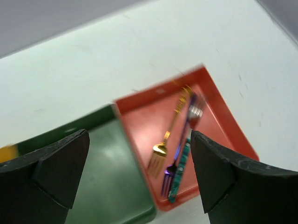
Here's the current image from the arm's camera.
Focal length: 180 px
[request] Is the tool tip left of the gold fork at 160,148?
[reply] yes
[request] Check whether the green tray at 111,168 lies right of the TCP.
[reply] no
[request] How far in the gripper's pointing direction does the gold fork at 160,148 lie beyond the fingertips, in m?
[reply] around 0.089 metres
[request] Quick one: lateral offset from the jaws to the red tray at 145,119, in m?
[reply] right by 0.003 metres
